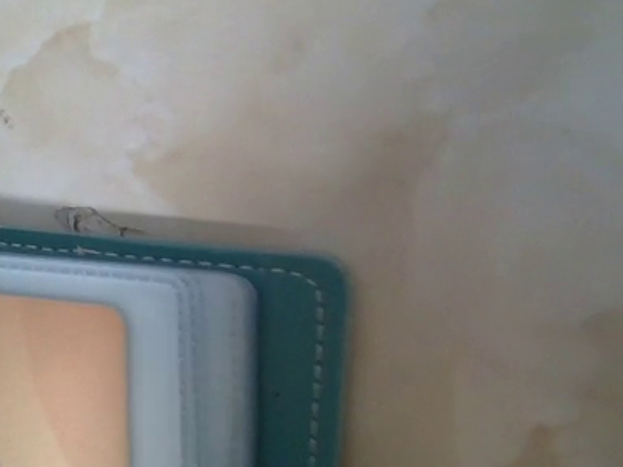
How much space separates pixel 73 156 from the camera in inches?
3.89

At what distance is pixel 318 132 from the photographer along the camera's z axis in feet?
0.290

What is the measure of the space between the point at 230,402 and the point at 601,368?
50 mm

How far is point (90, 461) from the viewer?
93 mm

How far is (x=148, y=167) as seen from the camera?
3.77 inches

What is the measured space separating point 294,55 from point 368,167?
0.059 feet

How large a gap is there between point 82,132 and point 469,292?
0.206ft

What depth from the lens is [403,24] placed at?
8.4 cm

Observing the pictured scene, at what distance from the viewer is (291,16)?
87 millimetres

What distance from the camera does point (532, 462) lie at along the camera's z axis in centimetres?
8.9

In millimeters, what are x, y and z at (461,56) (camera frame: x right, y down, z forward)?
(19, -22, 82)

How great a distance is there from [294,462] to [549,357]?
4.0cm

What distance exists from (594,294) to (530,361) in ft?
0.040

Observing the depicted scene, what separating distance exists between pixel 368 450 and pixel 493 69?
0.184 ft

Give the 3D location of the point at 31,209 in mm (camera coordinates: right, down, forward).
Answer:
(-47, -4, 102)

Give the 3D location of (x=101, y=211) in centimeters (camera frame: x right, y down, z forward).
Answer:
(-3.3, -0.4, 9.9)

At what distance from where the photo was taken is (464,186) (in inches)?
3.34

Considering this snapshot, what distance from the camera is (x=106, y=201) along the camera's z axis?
0.099m
